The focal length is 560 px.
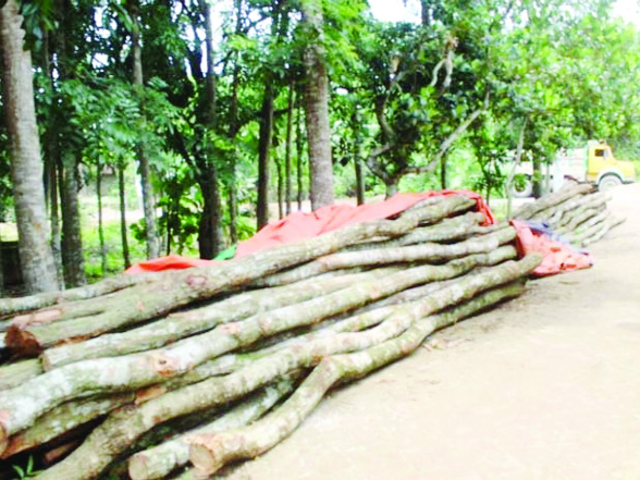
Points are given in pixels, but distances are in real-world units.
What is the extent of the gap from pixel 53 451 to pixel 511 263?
4.47 meters

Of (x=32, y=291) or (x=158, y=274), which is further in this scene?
(x=32, y=291)

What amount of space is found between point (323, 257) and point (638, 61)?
890 cm

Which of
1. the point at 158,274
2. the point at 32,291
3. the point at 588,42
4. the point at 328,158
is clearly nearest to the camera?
the point at 158,274

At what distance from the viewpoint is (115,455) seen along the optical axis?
8.54ft

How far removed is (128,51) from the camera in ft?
29.4

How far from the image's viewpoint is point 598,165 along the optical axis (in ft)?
71.1

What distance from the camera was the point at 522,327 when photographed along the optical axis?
482 centimetres

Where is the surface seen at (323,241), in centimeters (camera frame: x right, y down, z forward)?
(3, 1, 442)

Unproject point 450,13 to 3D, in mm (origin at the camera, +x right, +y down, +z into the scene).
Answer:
(2044, -3560, 8873)

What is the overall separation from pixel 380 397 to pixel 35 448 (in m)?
1.95

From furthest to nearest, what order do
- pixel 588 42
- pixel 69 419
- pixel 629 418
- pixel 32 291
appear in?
1. pixel 588 42
2. pixel 32 291
3. pixel 629 418
4. pixel 69 419

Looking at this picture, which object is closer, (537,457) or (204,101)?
(537,457)

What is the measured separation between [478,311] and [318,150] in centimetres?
288

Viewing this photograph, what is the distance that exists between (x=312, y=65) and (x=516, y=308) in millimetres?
3661

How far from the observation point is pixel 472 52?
30.0 feet

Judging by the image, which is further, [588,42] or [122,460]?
[588,42]

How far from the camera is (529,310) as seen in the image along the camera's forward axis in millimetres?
5387

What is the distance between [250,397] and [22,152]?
3.28 metres

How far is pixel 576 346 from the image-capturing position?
417 cm

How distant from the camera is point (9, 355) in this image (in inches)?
124

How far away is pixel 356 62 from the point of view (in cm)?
751

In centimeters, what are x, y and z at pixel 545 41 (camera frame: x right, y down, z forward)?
(352, -309, 881)
